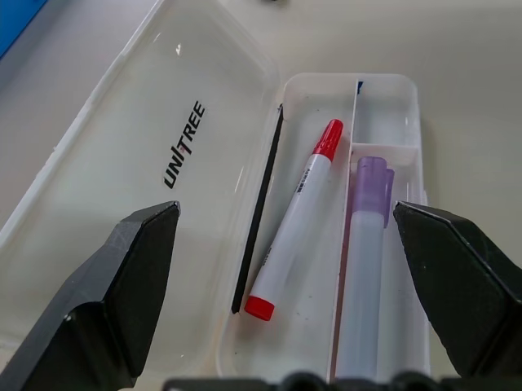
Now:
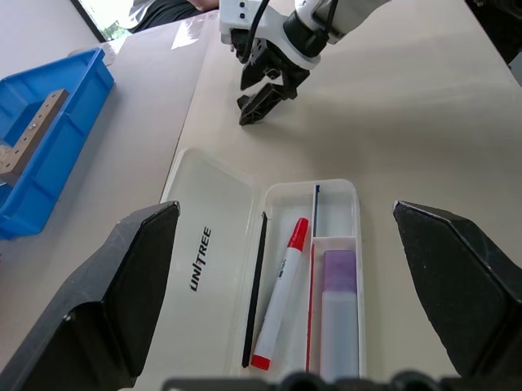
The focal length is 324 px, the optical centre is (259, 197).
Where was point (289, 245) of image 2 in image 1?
[316, 151]
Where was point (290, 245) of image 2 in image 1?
[317, 151]
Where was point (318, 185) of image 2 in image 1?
[361, 81]
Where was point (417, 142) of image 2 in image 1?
[502, 44]
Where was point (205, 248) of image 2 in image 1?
[193, 130]
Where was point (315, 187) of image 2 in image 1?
[357, 83]
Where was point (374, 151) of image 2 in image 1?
[440, 49]
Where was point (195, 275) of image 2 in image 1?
[173, 165]
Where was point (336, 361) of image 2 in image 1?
[379, 316]
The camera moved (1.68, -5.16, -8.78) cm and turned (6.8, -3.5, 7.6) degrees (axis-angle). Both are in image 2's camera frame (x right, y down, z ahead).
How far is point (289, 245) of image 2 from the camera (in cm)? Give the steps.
Match in image 1: (316, 151)
Lens distortion: small
Corrected for the turn = (316, 151) rotated by (-6.8, 3.5, -7.6) degrees = (332, 181)
Parallax in y = 181 - 245 = -64 px
Pixels from centre = 181 - 197 = -16 px
Depth = (focal length × move down - pixels from centre × move ahead) / parallax = (324 × (-5.16) - (-16) × (-8.78)) / (-64) = (-1671.84 - 140.48) / (-64) = -1812.32 / (-64) = 28.3 cm
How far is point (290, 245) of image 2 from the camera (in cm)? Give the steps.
Match in image 1: (317, 151)
Lens distortion: small
Corrected for the turn = (317, 151) rotated by (-6.8, 3.5, -7.6) degrees = (333, 181)
Parallax in y = 181 - 245 = -64 px
Pixels from centre = 181 - 197 = -16 px
Depth = (focal length × move down - pixels from centre × move ahead) / parallax = (324 × (-5.16) - (-16) × (-8.78)) / (-64) = (-1671.84 - 140.48) / (-64) = -1812.32 / (-64) = 28.3 cm
